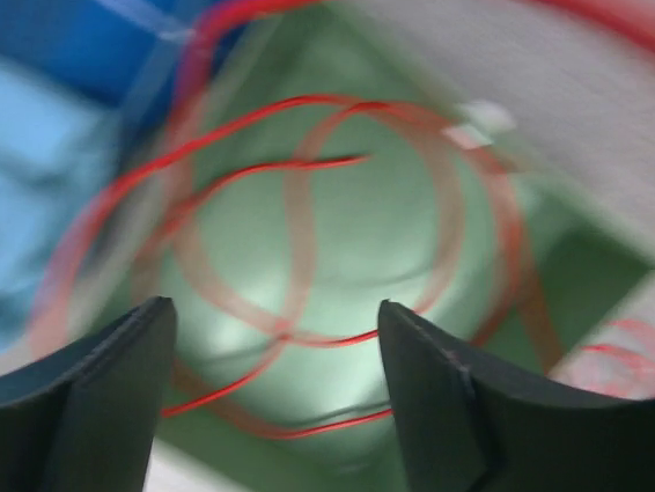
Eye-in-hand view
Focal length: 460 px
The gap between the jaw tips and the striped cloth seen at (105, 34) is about 11.6 centimeters.
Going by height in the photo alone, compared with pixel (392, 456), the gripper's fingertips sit higher.
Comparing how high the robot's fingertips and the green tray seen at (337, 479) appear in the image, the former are higher.
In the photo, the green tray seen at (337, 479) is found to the right of the gripper.
